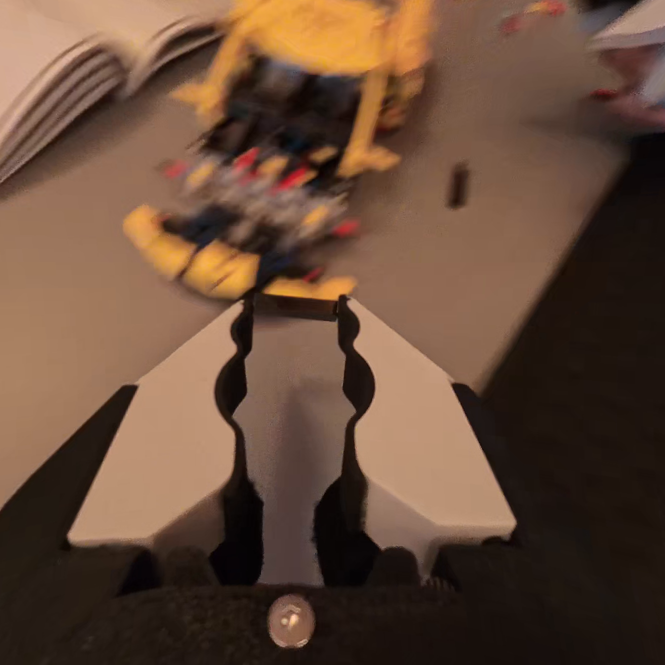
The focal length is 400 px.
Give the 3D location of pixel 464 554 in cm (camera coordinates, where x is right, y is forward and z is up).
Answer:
(2.0, 6.2, -3.4)

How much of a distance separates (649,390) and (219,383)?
0.756ft

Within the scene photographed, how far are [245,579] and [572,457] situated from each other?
6.18 inches

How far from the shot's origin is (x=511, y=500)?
0.070m

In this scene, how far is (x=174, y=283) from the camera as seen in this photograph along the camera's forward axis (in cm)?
20.6

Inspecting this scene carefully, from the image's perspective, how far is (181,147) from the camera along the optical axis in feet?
0.793

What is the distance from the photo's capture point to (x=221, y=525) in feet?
0.226

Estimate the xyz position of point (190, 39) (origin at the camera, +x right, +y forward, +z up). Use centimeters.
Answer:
(-9.6, 26.7, 19.6)

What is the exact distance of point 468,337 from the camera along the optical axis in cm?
23.5

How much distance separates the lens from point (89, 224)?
0.679ft

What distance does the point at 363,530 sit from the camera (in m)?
0.076

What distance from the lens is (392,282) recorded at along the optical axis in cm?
23.8

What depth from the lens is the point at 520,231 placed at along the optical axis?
0.914 ft

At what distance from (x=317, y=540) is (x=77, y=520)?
0.132 m

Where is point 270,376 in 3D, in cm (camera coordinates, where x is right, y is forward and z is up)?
(-3.2, 19.9, -2.2)
